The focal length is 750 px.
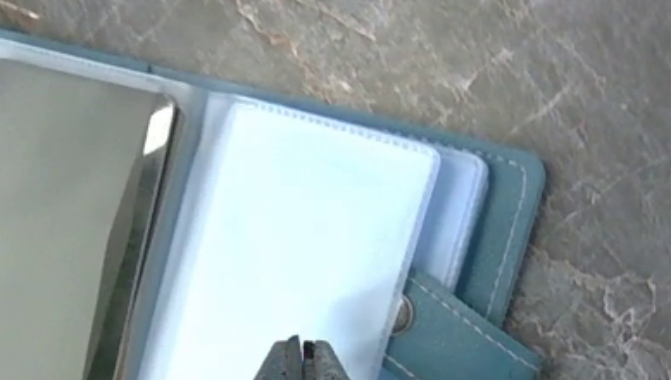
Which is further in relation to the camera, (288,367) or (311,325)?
(311,325)

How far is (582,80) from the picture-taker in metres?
0.165

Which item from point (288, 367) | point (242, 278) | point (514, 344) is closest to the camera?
point (288, 367)

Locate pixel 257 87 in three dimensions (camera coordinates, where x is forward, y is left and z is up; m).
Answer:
(0.187, 0.019, 0.025)

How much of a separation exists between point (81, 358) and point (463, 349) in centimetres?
9.6

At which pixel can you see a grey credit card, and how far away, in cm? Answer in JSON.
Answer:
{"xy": [35, 240], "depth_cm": 18.8}

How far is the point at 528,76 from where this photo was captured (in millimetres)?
168

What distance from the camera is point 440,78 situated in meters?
0.174

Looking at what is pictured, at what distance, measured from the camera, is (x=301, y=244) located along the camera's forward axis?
0.170m

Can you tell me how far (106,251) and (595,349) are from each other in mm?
117

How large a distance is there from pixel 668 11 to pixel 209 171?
4.14 inches

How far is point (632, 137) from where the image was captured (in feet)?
0.527

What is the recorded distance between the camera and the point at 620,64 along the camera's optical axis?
163 mm

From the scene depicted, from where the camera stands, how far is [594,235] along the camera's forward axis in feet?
0.528

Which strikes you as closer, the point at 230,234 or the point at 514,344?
the point at 514,344

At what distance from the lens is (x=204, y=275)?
0.176 meters

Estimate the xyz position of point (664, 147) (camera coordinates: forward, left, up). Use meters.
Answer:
(0.158, -0.068, 0.008)
